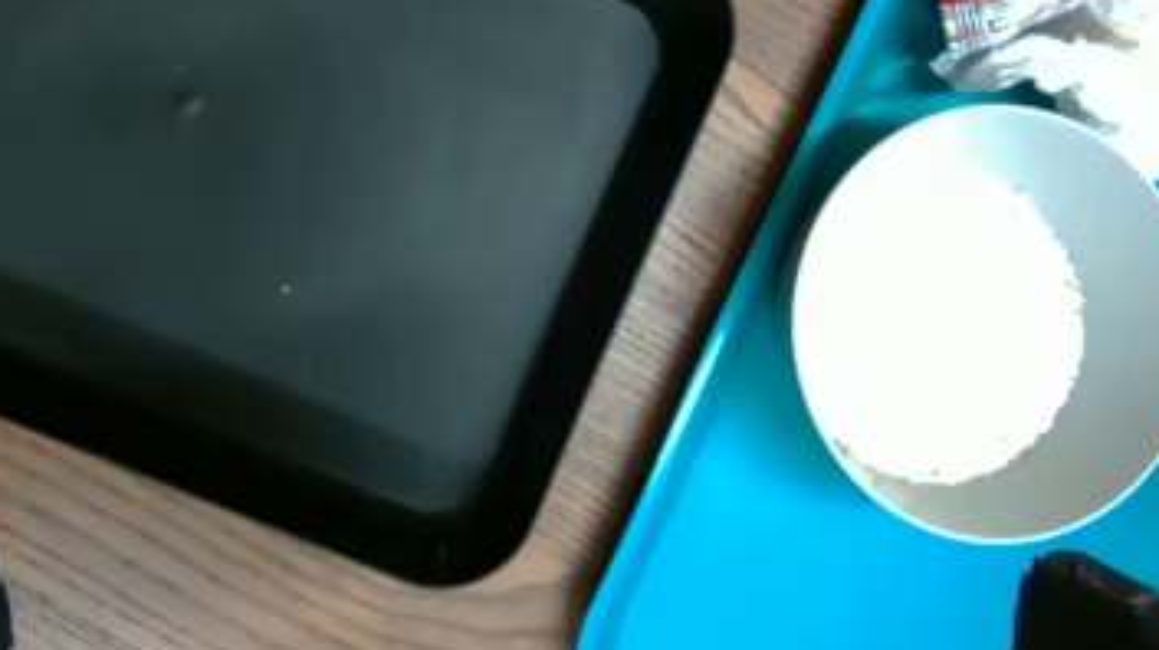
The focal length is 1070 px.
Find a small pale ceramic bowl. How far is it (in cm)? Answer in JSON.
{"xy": [1094, 454], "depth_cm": 31.0}
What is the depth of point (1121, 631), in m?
0.08
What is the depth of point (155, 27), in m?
0.31
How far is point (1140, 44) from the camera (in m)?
0.31
